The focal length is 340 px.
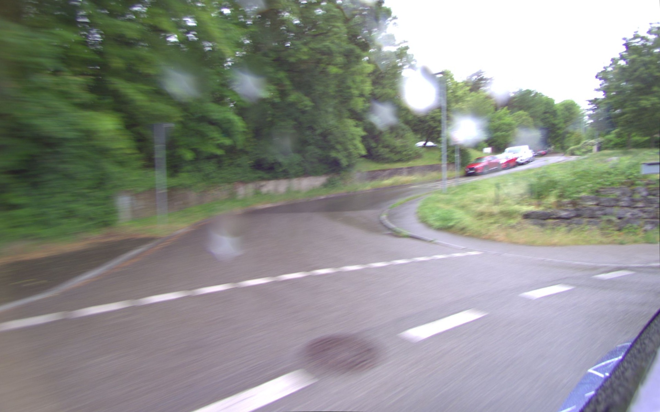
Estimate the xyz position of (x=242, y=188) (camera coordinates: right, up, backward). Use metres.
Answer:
(-4.58, 0.71, -18.85)

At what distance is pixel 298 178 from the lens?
22978 millimetres

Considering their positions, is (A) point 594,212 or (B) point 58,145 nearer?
(B) point 58,145

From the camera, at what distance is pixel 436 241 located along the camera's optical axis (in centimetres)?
1039

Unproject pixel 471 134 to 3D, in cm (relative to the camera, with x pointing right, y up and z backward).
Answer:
(1376, 620, -3226)

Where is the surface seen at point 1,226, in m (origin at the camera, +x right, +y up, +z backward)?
(-6.03, -0.43, -6.35)

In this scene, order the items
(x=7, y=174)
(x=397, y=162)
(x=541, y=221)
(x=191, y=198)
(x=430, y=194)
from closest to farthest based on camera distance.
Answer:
1. (x=7, y=174)
2. (x=541, y=221)
3. (x=191, y=198)
4. (x=430, y=194)
5. (x=397, y=162)

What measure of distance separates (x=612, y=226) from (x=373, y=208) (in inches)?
361

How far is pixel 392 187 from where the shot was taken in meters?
26.6

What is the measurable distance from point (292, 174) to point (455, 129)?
10.4 m

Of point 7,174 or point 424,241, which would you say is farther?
point 424,241

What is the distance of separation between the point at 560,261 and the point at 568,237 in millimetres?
3054

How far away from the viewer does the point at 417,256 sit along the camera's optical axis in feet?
26.2

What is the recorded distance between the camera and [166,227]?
32.0 ft

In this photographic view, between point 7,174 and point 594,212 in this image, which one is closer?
point 7,174

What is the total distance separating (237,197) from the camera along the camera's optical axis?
18049 millimetres

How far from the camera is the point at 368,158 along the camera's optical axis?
3117 cm

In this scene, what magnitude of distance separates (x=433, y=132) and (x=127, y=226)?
35.5 metres

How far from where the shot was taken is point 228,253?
7420 millimetres

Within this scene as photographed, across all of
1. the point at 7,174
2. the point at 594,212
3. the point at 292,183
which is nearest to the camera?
the point at 7,174

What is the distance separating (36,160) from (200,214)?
575 centimetres

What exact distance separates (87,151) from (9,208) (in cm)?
208

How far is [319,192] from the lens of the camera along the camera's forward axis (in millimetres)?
22370
